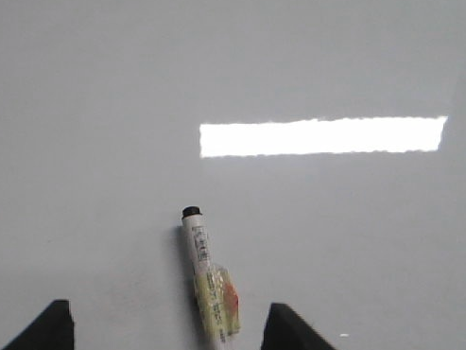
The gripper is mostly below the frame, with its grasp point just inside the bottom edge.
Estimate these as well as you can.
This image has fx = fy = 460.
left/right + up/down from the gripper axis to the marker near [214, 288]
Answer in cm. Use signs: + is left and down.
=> [-3.3, 9.7]
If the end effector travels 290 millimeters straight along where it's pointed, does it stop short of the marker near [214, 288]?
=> No.
